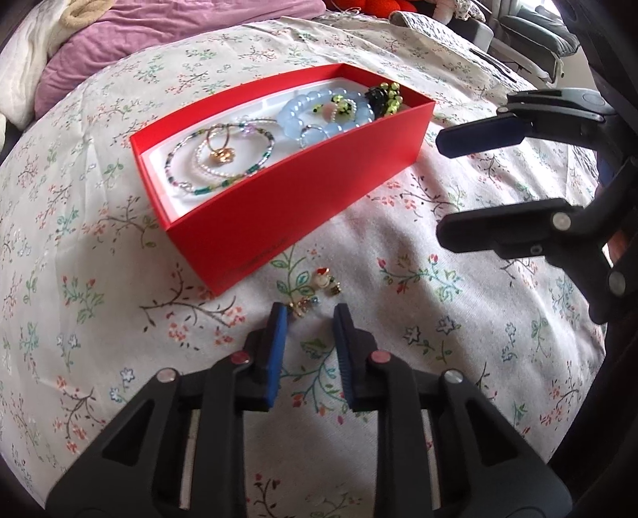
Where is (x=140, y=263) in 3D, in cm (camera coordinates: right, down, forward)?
(-10.2, 0.8, 12.3)

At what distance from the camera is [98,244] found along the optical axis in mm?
126

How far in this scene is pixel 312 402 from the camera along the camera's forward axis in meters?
0.097

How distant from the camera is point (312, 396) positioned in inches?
3.88

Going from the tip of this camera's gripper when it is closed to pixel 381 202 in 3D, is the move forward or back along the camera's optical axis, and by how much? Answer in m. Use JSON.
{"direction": "forward", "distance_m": 0.020}

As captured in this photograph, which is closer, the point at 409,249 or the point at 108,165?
the point at 409,249

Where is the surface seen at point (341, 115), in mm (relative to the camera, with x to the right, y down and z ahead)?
(22, -89, 144)

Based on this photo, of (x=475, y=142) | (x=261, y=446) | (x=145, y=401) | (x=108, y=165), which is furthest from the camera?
(x=108, y=165)

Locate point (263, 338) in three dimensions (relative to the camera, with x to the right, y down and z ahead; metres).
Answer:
(-0.017, 0.033, 0.088)

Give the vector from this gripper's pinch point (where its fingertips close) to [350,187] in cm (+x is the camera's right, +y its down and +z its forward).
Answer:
(2.4, -7.1, 0.6)

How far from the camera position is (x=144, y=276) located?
0.391 feet

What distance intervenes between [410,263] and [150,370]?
0.501ft

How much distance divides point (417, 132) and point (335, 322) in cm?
13.8

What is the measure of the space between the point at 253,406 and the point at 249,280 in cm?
7.2

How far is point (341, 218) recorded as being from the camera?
146 mm

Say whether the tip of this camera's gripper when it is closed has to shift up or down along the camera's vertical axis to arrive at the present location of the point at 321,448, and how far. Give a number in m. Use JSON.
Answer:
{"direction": "down", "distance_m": 0.053}

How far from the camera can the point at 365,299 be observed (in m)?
0.123

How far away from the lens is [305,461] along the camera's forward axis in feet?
0.258

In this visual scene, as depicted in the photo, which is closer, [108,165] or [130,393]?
[130,393]

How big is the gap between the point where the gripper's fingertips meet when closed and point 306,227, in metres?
0.047

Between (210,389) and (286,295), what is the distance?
0.068 m

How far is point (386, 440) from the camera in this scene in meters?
0.046

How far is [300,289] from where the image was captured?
0.126 metres

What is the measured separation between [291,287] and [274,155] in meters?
0.070

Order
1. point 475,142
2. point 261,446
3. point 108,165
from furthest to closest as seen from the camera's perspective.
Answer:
1. point 108,165
2. point 475,142
3. point 261,446

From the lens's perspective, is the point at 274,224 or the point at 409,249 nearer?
the point at 274,224

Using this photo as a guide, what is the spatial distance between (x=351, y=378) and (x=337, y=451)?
0.049m
